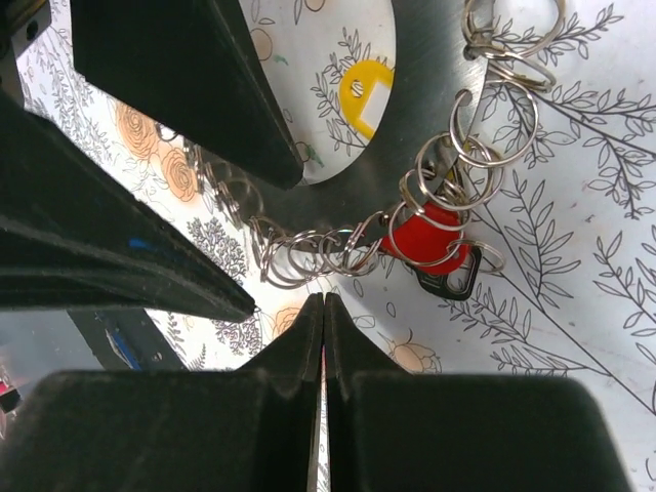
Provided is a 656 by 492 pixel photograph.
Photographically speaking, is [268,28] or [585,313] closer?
[585,313]

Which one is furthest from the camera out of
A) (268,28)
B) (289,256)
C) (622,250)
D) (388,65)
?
(289,256)

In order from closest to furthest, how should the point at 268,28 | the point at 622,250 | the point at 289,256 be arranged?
the point at 622,250 → the point at 268,28 → the point at 289,256

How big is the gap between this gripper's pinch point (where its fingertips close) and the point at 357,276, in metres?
0.018

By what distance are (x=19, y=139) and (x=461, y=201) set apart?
4.15 inches

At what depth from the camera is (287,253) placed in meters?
0.175

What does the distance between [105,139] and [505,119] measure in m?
0.224

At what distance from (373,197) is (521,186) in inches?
1.85

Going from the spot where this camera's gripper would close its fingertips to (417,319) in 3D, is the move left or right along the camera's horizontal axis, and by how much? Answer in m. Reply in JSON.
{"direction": "right", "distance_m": 0.034}

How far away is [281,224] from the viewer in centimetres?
17.2

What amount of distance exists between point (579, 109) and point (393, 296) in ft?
0.272

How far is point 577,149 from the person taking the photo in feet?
0.339

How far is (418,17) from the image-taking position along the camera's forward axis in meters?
0.116

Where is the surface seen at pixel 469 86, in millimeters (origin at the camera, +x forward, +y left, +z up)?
(113, -40, 46)

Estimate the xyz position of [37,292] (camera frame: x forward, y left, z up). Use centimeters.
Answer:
(9.7, 7.1, -1.0)

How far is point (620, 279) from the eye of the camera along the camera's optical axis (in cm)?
10.6

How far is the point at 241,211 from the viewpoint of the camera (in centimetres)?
18.5

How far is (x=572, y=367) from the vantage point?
120 millimetres

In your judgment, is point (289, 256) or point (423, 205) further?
point (289, 256)

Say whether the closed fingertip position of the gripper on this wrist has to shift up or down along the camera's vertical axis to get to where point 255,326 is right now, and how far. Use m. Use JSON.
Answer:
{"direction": "down", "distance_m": 0.020}

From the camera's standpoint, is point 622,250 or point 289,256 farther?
point 289,256

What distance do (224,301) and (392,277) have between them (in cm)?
6.7

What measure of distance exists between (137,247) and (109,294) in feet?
0.118

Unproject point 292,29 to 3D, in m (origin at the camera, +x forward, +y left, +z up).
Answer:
(0.141, 0.013, 0.078)

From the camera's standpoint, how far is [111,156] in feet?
0.783

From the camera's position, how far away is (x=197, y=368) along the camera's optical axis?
0.838 ft

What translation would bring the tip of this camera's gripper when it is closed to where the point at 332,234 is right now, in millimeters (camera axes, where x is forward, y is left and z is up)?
(7, -3, 25)
